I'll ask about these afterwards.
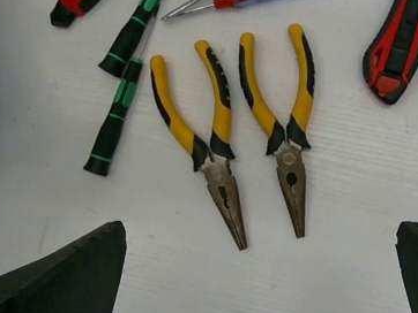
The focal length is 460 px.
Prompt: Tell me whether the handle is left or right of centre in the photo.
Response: Right.

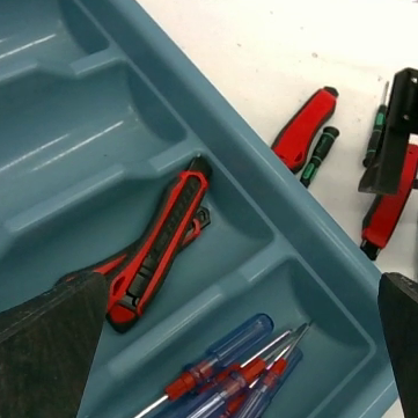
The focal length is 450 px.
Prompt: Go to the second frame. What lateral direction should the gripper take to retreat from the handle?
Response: Left.

